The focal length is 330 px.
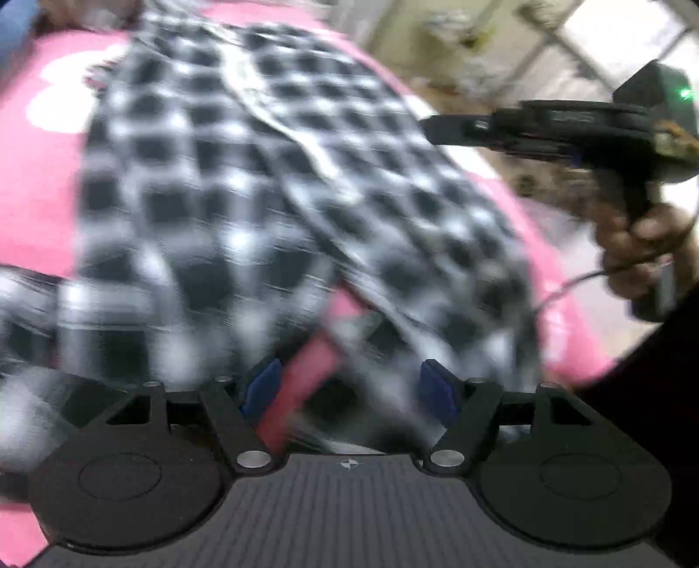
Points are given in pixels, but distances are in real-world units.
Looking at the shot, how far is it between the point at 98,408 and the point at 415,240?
265 millimetres

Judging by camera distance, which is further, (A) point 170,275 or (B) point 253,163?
(B) point 253,163

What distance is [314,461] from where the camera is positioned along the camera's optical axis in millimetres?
62

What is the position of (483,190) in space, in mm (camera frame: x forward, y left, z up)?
(399, -177, 131)

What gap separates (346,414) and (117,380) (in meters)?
0.129

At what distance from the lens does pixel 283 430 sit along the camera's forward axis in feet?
0.527

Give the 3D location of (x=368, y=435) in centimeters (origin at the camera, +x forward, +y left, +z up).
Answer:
(17.9, -1.0, -8.7)

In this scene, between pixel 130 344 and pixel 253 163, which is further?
pixel 253 163

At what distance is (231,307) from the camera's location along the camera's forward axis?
7.03 inches

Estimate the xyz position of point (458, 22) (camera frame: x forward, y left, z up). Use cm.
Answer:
(153.9, -70.9, 176.8)

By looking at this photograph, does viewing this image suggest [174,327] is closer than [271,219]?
Yes

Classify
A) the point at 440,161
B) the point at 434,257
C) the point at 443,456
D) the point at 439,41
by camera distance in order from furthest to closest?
the point at 439,41 → the point at 440,161 → the point at 434,257 → the point at 443,456

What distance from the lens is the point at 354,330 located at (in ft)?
0.694

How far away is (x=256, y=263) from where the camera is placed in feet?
0.670

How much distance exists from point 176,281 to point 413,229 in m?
0.202

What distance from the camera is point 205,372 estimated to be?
15.3cm

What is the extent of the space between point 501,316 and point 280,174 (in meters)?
0.234

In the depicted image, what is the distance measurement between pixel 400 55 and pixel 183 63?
78.41 inches

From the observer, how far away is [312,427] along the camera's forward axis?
16.8 cm

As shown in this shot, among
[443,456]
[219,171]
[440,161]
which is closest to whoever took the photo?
[443,456]

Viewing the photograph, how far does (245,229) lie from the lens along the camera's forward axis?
0.704 feet

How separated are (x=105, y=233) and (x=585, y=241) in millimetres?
1481

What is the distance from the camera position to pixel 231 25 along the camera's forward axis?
33.8 centimetres
